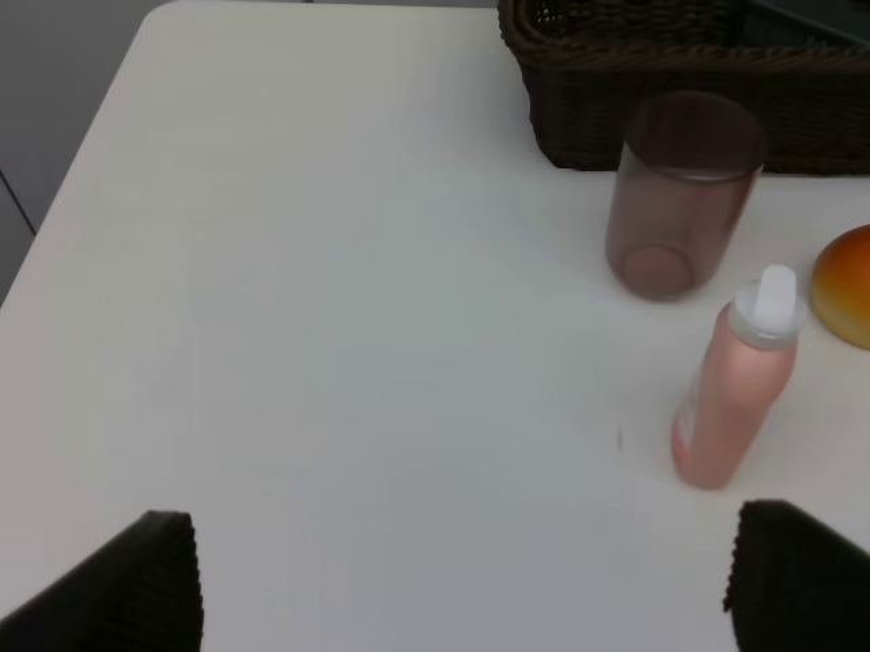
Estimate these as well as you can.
Looking at the pink bottle and the dark brown basket, the one further back is the dark brown basket.
From the image, the width of the cup is estimated at 0.063 metres.
At full length, the cup measures close to 0.111 metres.
